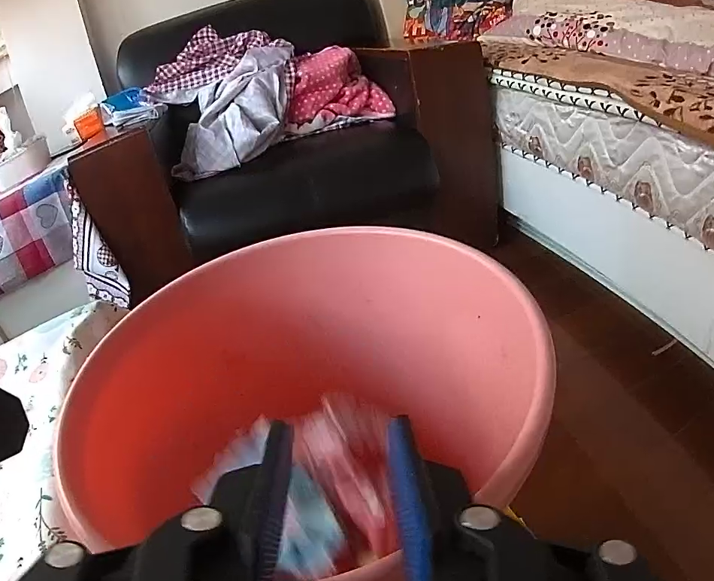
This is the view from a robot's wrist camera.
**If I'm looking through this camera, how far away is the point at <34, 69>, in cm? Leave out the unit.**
109.5

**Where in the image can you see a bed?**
<713, 155>

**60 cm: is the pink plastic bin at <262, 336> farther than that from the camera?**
No

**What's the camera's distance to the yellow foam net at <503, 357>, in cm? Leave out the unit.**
Not visible

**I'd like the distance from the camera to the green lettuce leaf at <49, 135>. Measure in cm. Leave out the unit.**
Not in view

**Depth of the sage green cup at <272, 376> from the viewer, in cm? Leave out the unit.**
Not in frame

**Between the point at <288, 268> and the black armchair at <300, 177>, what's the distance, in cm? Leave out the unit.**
69.4

